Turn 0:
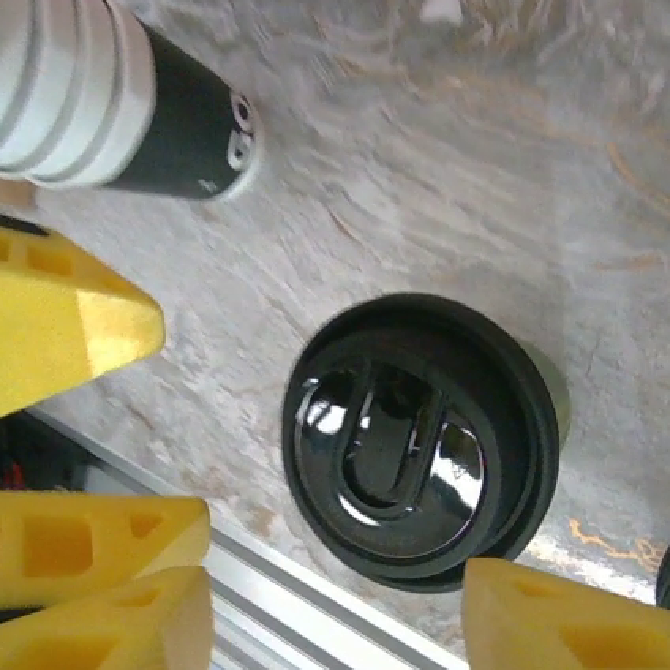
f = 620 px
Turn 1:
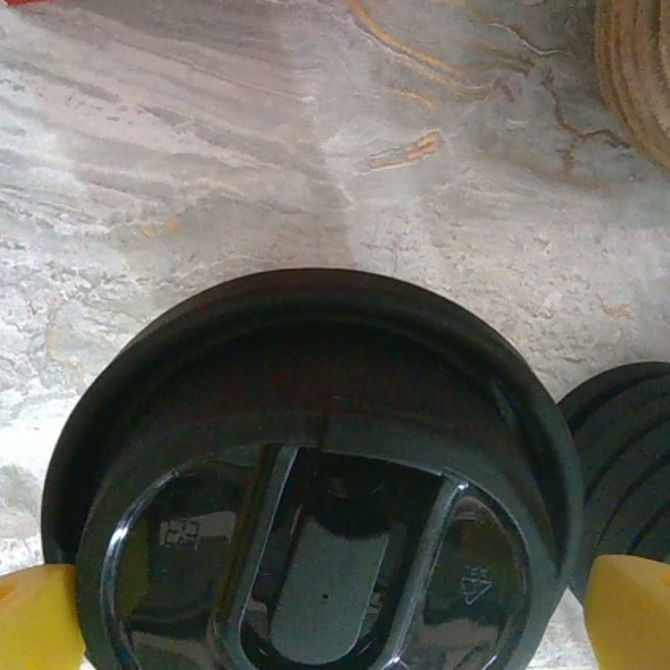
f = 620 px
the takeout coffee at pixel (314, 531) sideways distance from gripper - 0.3 cm left
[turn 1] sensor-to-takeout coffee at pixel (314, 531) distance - 8.3 cm
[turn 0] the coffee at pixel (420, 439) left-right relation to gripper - right
